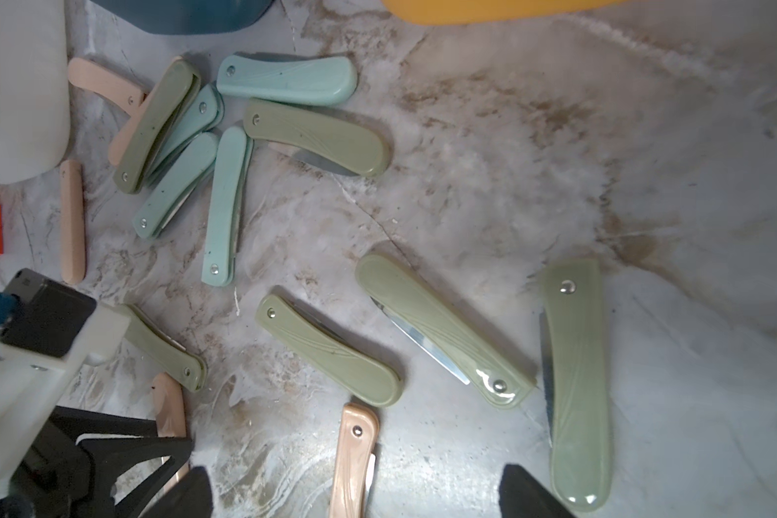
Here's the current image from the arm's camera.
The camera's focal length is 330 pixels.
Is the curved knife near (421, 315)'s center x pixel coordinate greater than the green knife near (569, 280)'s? no
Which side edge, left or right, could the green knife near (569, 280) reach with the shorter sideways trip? right
